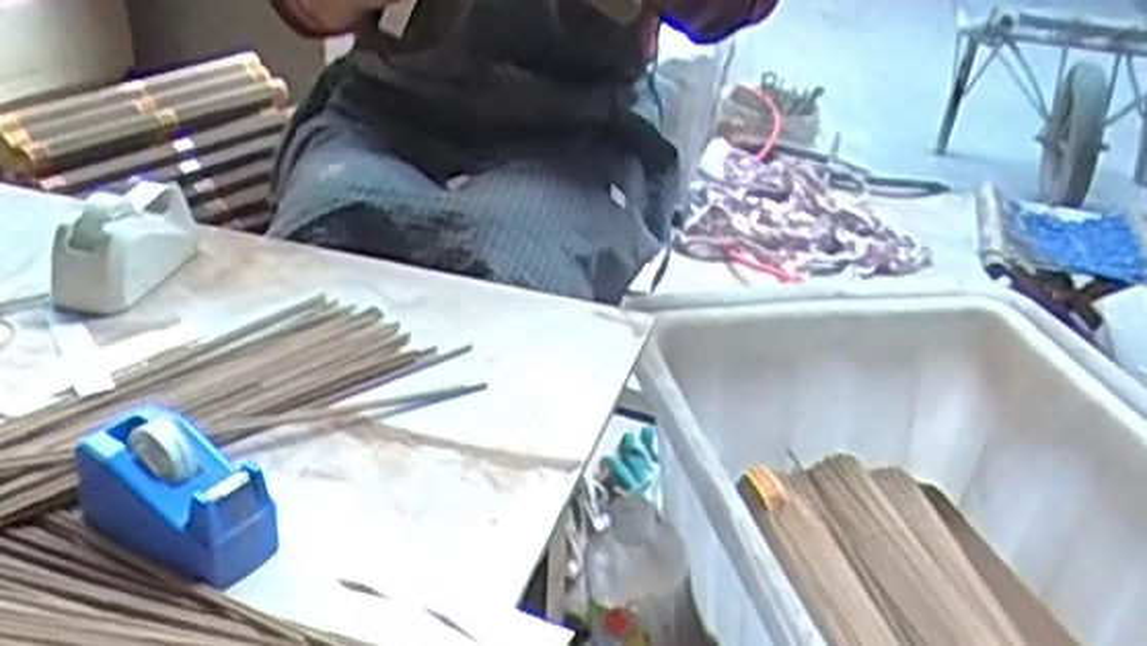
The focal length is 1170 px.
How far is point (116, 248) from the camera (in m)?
0.81
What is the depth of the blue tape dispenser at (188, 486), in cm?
59.1
